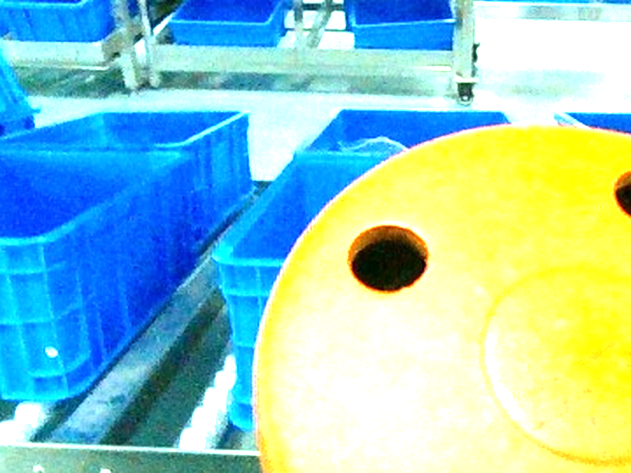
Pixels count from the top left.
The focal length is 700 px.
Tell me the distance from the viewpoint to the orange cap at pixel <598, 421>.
Roughly 0.068 metres.

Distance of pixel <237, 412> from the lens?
Roughly 0.625 metres.

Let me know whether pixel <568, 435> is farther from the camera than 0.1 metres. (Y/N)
N.

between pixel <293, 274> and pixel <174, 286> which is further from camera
Pixel <174, 286>.

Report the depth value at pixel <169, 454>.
Roughly 0.576 metres.

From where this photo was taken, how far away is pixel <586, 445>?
Roughly 0.068 metres.

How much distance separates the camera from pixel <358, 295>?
Roughly 0.081 metres.

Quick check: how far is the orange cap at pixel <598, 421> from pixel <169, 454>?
Roughly 0.552 metres.

